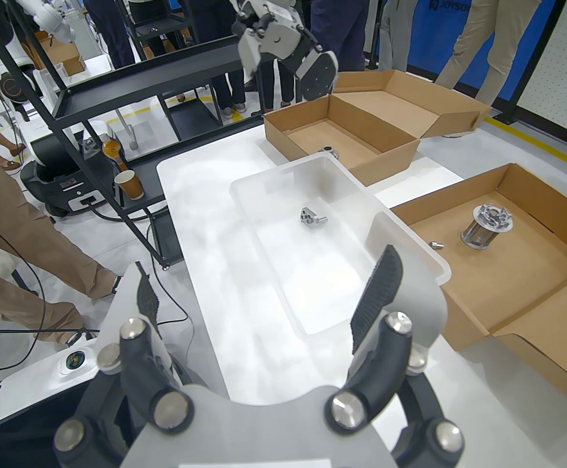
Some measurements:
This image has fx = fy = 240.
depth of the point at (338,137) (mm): 645
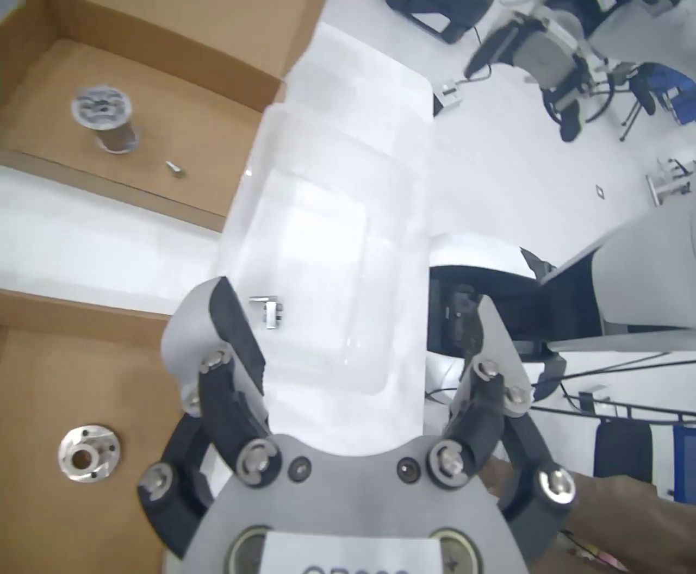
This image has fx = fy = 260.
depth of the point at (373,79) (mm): 494
